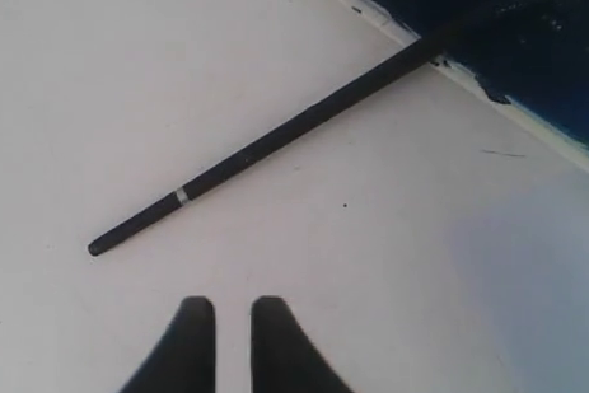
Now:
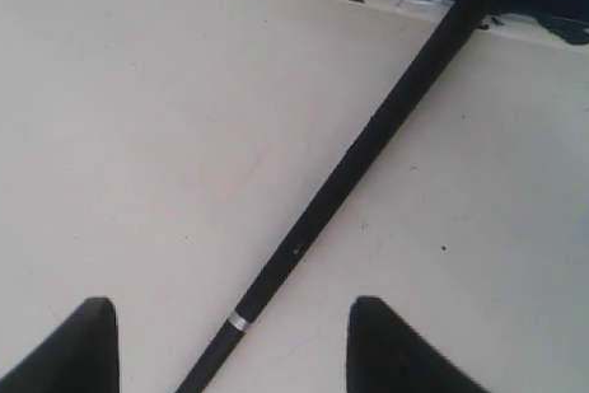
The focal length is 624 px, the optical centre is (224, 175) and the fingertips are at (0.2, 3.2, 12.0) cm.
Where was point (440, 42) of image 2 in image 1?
[399, 62]
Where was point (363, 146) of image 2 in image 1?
[314, 113]
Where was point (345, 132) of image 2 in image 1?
[307, 99]
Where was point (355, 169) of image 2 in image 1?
[305, 124]
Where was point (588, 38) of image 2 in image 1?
[503, 100]
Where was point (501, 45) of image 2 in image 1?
[443, 83]
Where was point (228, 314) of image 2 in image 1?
[176, 188]
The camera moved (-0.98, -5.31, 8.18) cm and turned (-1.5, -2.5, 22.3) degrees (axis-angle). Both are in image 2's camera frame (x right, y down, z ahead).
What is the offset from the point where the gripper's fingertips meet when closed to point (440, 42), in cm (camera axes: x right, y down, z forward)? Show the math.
Same point in image 1: (399, 62)
Lens distortion: small
Without the rotation = (399, 62) rotated by (1.5, 2.5, -22.3) degrees = (369, -20)
Shift in x = 369 - 440 = -71 px
Pixels from centre = 369 - 224 = 145 px
Depth = (focal length * move right - pixels from centre * move ahead) / shift = (624 * (-0.98) - 145 * 8.18) / (-71) = (-611.52 - 1186.1) / (-71) = -1797.62 / (-71) = 25.3 cm
Right of the camera = (x - centre x) * depth / focal length = (440 - 224) * 25.3 / 624 = 8.8 cm
Down from the camera = (y - centre y) * depth / focal length = (42 - 175) * 25.3 / 624 = -5.4 cm
From the fingertips = (right, down, depth) - fingertips = (8.8, -5.4, 25.3) - (0.2, 3.2, 12.0) = (8.6, -8.6, 13.3) cm
Would the fingertips close on that exact spot? no
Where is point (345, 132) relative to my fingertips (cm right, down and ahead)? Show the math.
Same point in image 1: (307, 99)
Lens distortion: small
Without the rotation = (307, 99) rotated by (1.5, 2.5, -22.3) degrees = (296, 51)
Shift in y = 51 - 132 = -81 px
Pixels from centre = 51 - 175 = -124 px
Depth = (focal length * move down - pixels from centre * move ahead) / shift = (624 * (-5.31) - (-124) * 8.18) / (-81) = (-3313.44 - (-1014.32)) / (-81) = -2299.12 / (-81) = 28.4 cm
Right of the camera = (x - centre x) * depth / focal length = (345 - 224) * 28.4 / 624 = 5.5 cm
Down from the camera = (y - centre y) * depth / focal length = (132 - 175) * 28.4 / 624 = -2.0 cm
From the fingertips = (right, down, depth) - fingertips = (5.5, -2.0, 28.4) - (0.2, 3.2, 12.0) = (5.3, -5.2, 16.4) cm
Would the fingertips close on that exact spot? no
